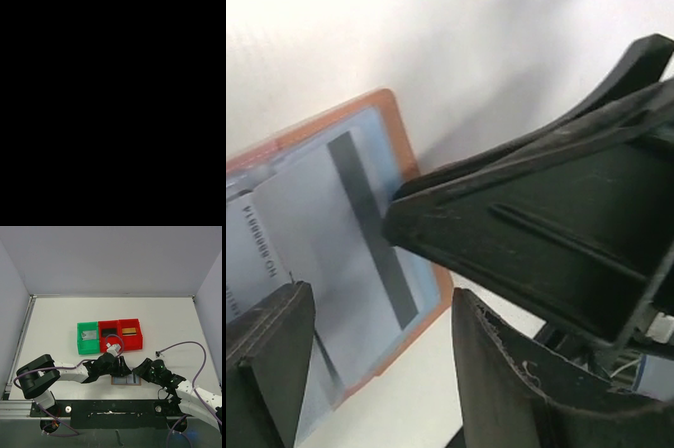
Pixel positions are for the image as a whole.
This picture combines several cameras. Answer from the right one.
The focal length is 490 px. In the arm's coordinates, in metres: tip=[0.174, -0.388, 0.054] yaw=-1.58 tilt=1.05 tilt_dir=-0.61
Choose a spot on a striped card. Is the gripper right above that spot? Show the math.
Striped card: at (354, 236)
Going straight down, the gripper lands at: (326, 273)
Error right in the picture: about 0.013 m
Error up in the picture: about 0.012 m
Picture right, in the arm's axes = (cos(yaw), sin(yaw)) = (cos(-1.58), sin(-1.58)) = (-0.009, -1.000)
Picture up, in the arm's axes = (-sin(yaw), cos(yaw)) = (1.000, -0.009)
Move = error right * picture right + error up * picture up = 0.013 * (-0.009, -1.000) + 0.012 * (1.000, -0.009) = (0.012, -0.013) m
New position = tip + move = (0.174, -0.388) + (0.012, -0.013) = (0.186, -0.401) m
Length of the move = sqrt(0.012^2 + (-0.013)^2) = 0.018 m
Lined up (within 0.02 m)? 0.018 < 0.02, so yes
